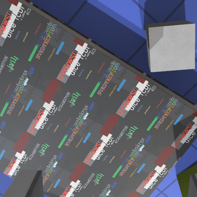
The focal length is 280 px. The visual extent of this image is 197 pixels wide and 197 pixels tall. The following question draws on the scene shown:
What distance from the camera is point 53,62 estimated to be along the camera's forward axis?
0.693ft

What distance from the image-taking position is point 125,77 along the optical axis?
20.9 centimetres

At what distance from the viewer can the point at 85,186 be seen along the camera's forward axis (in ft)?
0.806

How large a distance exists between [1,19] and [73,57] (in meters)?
0.058

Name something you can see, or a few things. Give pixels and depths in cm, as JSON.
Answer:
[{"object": "book", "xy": [58, 105], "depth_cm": 22.2}, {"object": "block", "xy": [170, 46], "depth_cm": 19.2}]

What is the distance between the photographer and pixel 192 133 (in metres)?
0.220

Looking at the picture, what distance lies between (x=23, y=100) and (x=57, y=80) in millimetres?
32

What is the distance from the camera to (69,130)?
229 mm

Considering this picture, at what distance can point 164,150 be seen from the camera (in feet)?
0.745

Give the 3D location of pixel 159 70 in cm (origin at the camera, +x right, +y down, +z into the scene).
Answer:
(4.4, -2.0, 19.9)

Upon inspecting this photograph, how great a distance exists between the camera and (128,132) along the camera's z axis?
8.84 inches

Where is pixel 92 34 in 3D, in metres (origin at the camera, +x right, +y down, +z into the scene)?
(-0.004, -0.052, 0.226)

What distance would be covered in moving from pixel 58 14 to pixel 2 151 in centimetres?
12.3

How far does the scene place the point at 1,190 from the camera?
0.287 m
